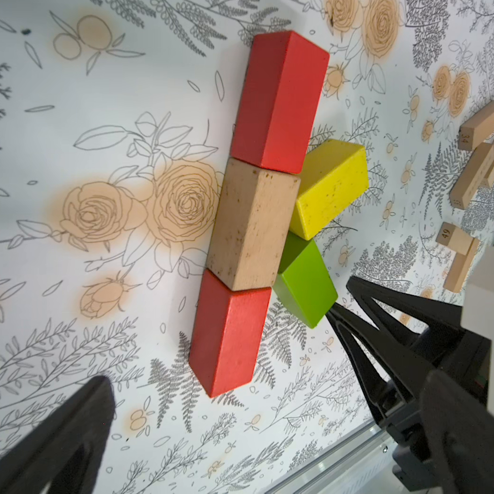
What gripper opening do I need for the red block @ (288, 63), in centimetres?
3.8 cm

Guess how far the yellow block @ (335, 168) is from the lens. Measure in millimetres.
183 mm

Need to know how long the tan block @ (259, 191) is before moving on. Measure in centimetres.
5.9 cm

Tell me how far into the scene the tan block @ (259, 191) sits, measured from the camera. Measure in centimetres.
15.2 cm

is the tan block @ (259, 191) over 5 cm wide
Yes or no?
no

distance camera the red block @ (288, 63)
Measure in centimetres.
14.3 cm

